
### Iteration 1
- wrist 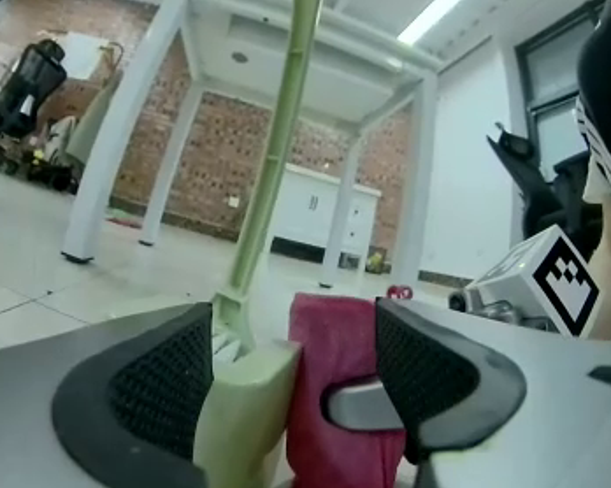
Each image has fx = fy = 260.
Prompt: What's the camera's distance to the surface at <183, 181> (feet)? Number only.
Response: 8.1

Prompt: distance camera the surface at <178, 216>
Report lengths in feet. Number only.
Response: 8.2


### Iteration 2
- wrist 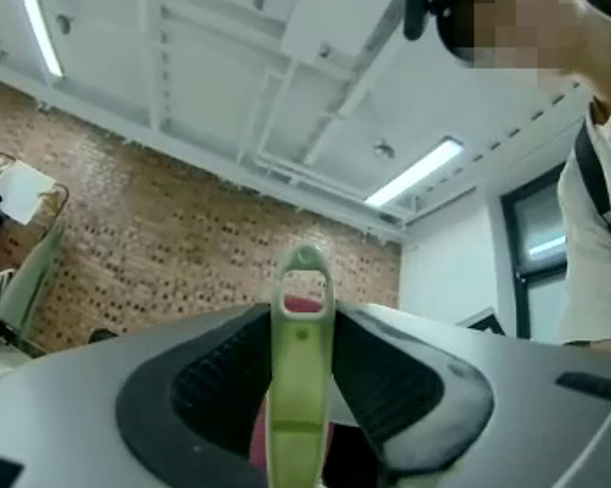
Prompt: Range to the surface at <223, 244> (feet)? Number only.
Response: 9.0


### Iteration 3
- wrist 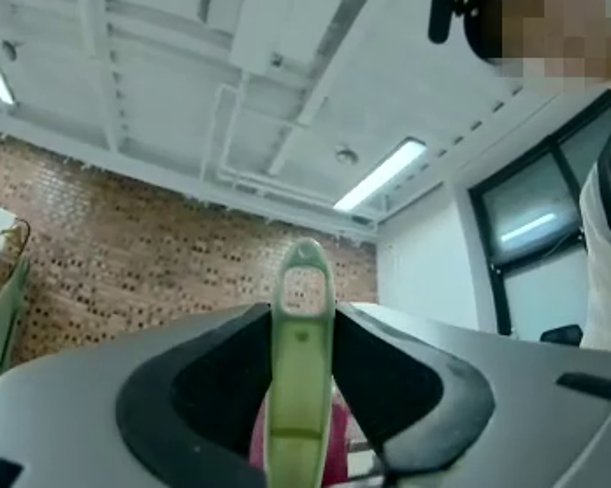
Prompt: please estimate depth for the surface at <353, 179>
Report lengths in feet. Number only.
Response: 9.9

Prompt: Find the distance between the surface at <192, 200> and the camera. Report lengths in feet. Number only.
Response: 9.2

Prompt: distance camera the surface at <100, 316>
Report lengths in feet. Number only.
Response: 7.0

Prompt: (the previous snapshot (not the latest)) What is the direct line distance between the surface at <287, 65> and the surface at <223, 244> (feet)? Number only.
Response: 6.1

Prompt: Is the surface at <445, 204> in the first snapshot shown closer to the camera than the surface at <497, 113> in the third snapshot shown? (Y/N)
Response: N.

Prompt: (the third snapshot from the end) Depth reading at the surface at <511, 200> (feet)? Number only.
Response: 6.5

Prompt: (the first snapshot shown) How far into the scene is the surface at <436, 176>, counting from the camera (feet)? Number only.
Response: 9.7

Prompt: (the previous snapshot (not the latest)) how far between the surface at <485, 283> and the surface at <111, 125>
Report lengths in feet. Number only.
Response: 14.1

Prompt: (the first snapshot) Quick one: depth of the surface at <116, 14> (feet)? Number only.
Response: 6.5

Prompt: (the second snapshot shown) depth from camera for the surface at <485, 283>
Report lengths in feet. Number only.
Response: 7.3

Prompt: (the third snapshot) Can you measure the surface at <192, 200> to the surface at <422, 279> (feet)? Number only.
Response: 8.6

